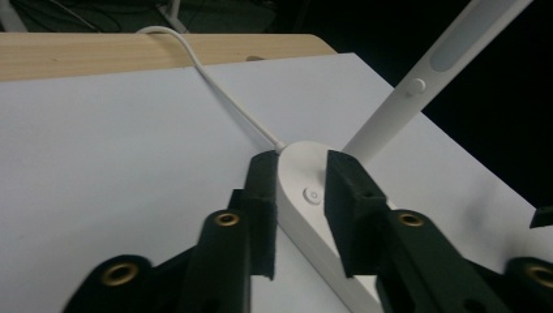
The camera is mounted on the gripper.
Say which is more distant from the camera: the small round power button @ [312, 196] or the spot at pixel [228, 136]. the spot at pixel [228, 136]
distance from the small round power button @ [312, 196] to the spot at pixel [157, 248]? around 11.8 cm
Estimate the distance from the camera to the spot at pixel [63, 248]. around 16.1 cm
Work out how far the spot at pixel [25, 107] is from the camera's viewpoint. around 20.7 cm
Could you figure out which of the spot at pixel [515, 201] and the spot at pixel [321, 167] is farther away? the spot at pixel [515, 201]
